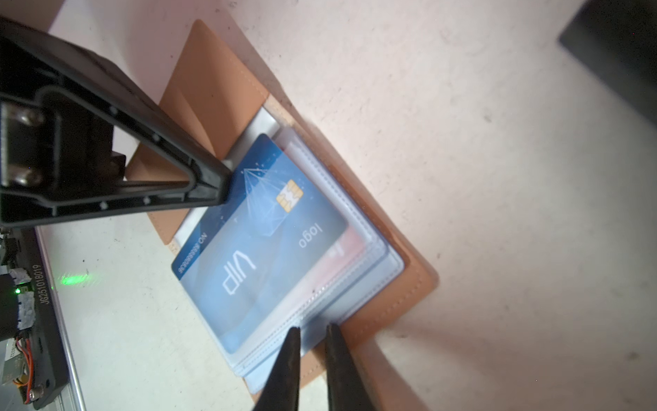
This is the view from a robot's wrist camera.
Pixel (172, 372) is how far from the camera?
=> 14.5 centimetres
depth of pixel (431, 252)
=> 8.5 centimetres
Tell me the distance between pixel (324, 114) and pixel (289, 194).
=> 3.5 centimetres
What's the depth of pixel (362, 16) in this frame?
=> 9.1 centimetres
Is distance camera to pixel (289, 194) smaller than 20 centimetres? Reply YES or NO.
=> YES
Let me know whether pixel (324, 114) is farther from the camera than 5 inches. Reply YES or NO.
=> NO
